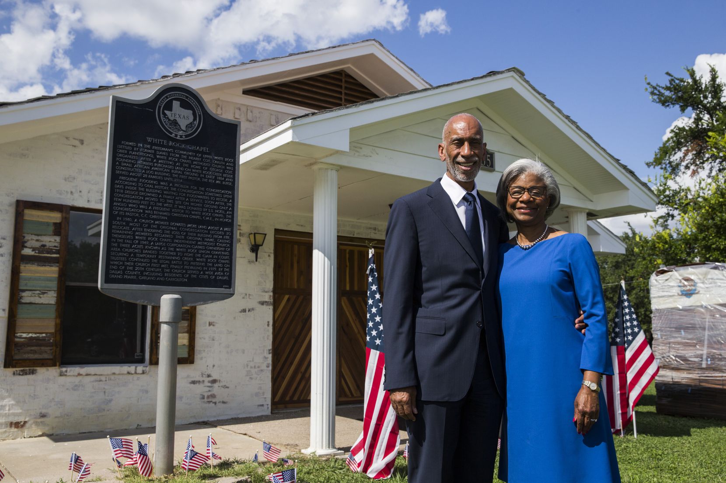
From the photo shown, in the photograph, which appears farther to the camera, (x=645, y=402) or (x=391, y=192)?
(x=645, y=402)

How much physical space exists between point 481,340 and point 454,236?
497 mm

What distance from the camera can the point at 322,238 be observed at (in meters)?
6.30

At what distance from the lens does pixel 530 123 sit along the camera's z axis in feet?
26.7

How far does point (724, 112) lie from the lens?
1838 centimetres

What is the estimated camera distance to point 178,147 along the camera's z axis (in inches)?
198

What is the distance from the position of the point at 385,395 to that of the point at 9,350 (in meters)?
4.42

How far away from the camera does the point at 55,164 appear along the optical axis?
7.11 metres

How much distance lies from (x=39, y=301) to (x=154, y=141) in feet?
10.4

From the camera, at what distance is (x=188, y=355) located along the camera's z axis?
7918 mm

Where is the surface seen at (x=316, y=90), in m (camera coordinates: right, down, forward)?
(-0.76, -2.47, 9.41)

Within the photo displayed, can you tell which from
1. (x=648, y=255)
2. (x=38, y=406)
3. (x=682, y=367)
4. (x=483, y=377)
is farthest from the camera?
(x=648, y=255)

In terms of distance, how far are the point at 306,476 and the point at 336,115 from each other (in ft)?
11.5

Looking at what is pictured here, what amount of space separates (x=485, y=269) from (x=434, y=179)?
4439mm

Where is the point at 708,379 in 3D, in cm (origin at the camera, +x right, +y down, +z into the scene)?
(553, 222, 925)

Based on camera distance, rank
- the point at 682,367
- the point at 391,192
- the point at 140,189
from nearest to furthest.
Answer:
the point at 140,189, the point at 391,192, the point at 682,367

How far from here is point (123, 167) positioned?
478cm

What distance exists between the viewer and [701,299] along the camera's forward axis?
947cm

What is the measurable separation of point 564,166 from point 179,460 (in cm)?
663

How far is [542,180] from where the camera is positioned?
9.17ft

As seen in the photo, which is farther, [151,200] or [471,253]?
[151,200]

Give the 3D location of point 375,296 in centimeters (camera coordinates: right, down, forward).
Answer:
(13, 54, 561)

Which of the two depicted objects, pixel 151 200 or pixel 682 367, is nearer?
pixel 151 200
